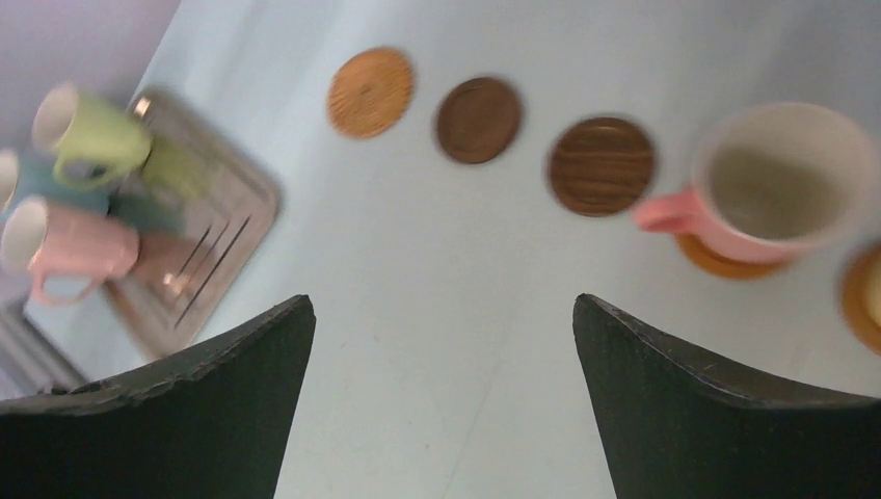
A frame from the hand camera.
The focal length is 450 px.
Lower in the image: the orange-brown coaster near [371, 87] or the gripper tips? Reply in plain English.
In the image, the gripper tips appear lower than the orange-brown coaster near [371, 87].
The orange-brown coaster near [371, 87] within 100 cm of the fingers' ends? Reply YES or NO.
YES.
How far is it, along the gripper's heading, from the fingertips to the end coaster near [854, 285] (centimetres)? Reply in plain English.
Still 9.1 cm.
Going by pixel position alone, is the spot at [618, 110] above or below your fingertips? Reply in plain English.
In the photo, the spot at [618, 110] is above the fingertips.
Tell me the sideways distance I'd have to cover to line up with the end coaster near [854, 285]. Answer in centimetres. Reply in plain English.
Around 27.9 cm right.
